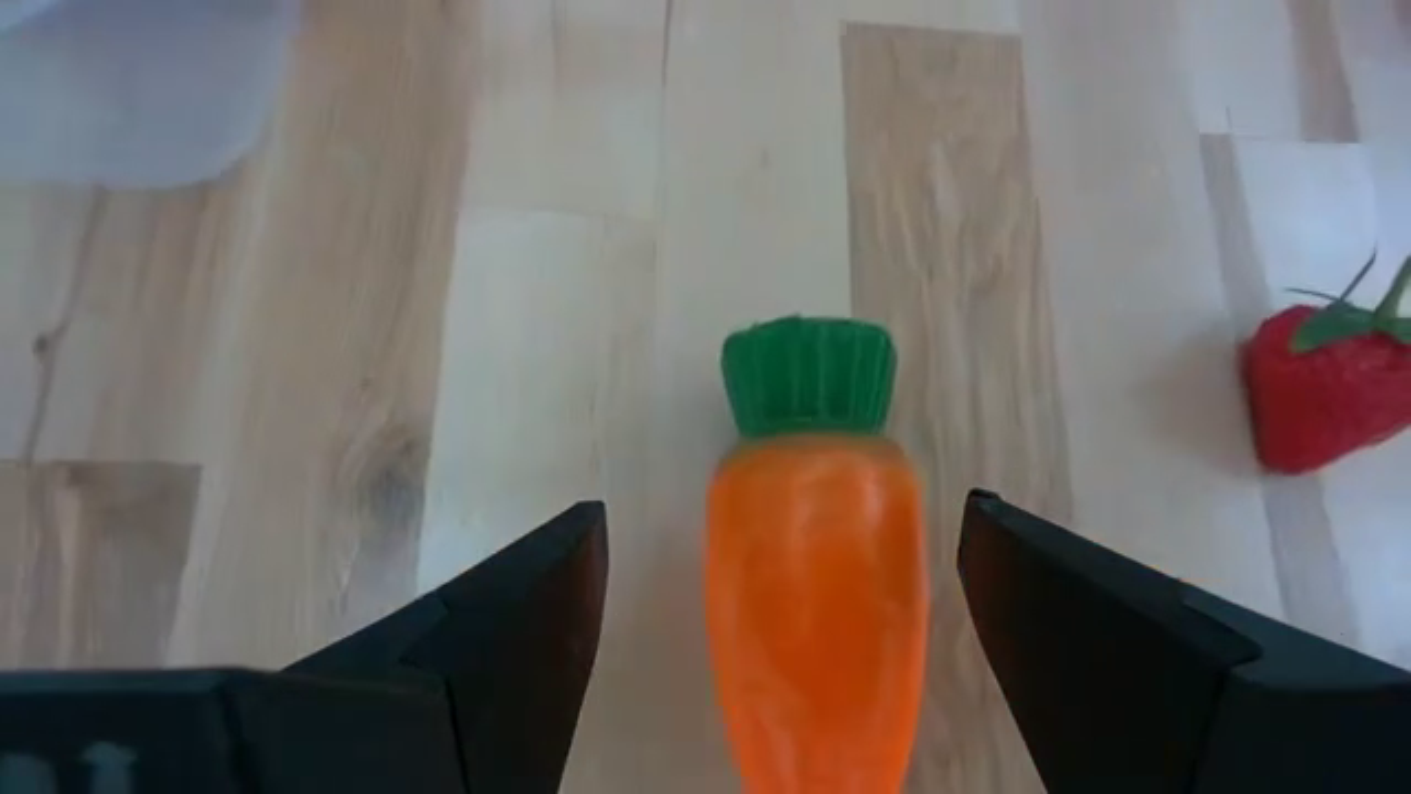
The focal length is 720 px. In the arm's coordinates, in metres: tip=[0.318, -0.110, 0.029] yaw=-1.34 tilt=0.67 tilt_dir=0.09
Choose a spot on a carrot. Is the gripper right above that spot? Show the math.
Carrot: at (814, 554)
Going straight down, the gripper lands at: (775, 532)
Offset right in the picture ≈ 0.005 m
Offset up in the picture ≈ -0.003 m
Picture right, in the arm's axes = (cos(yaw), sin(yaw)) = (cos(-1.34), sin(-1.34)) = (0.229, -0.973)
Picture up, in the arm's axes = (-sin(yaw), cos(yaw)) = (0.973, 0.229)
Move = offset right × picture right + offset up × picture up = 0.005 × (0.229, -0.973) + (-0.003) × (0.973, 0.229) = (-0.002, -0.006) m
Target = tip + move = (0.318, -0.110) + (-0.002, -0.006) = (0.316, -0.116) m
Length of the move = √((-0.002)² + (-0.006)²) = 0.006 m
Lined up (within 0.02 m)? 0.006 < 0.02, so yes
